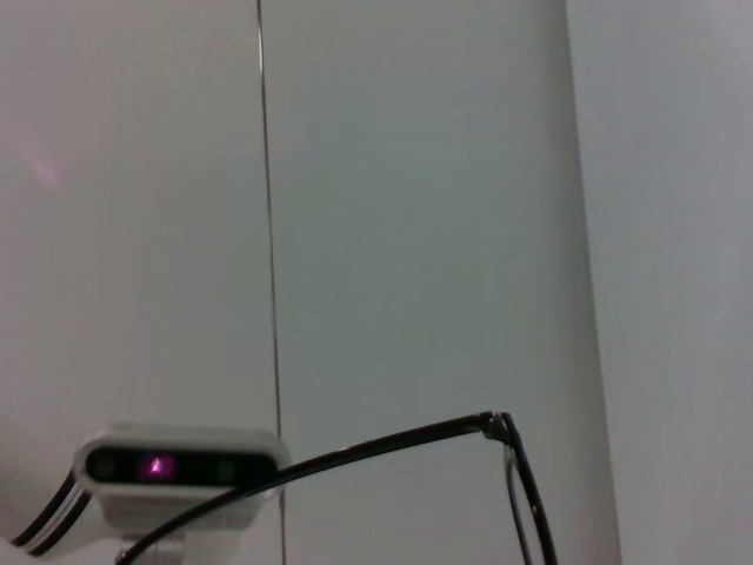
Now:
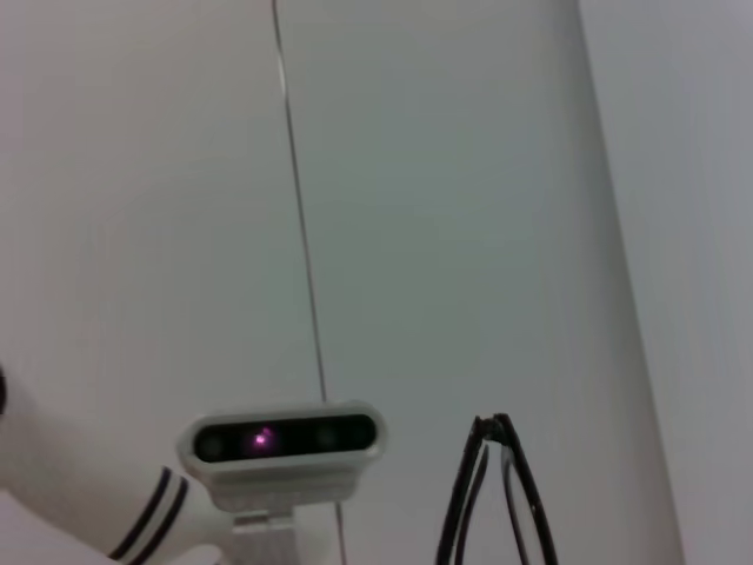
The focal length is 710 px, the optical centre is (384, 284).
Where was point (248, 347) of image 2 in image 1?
[202, 334]
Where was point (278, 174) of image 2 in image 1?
[246, 159]
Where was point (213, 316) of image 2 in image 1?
[168, 298]
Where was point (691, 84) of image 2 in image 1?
[666, 105]
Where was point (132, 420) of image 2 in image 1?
[75, 399]
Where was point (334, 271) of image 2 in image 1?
[296, 262]
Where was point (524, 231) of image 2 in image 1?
[490, 237]
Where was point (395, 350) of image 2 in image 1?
[352, 347]
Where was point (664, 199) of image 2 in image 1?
[630, 217]
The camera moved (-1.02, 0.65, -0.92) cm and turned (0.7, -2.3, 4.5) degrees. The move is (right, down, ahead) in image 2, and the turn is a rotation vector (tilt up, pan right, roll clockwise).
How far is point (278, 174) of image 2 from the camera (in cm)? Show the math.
In image 1: (246, 159)
Lens distortion: small
Without the rotation = (246, 159) rotated by (-0.7, 2.3, -4.5) degrees = (267, 179)
Shift in x = 267 - 278 = -11 px
Pixels from centre = 267 - 384 = -117 px
Depth = (focal length * move right - pixels from centre * move ahead) / shift = (710 * (-1.02) - (-117) * (-0.92)) / (-11) = (-724.2 - 107.64) / (-11) = -831.84 / (-11) = 75.6 cm
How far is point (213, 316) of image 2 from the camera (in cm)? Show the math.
In image 1: (168, 298)
Lens distortion: small
Without the rotation = (168, 298) rotated by (-0.7, 2.3, -4.5) degrees = (201, 322)
Shift in x = 201 - 213 = -12 px
Pixels from centre = 201 - 384 = -183 px
Depth = (focal length * move right - pixels from centre * move ahead) / shift = (710 * (-1.02) - (-183) * (-0.92)) / (-12) = (-724.2 - 168.36) / (-12) = -892.56 / (-12) = 74.4 cm
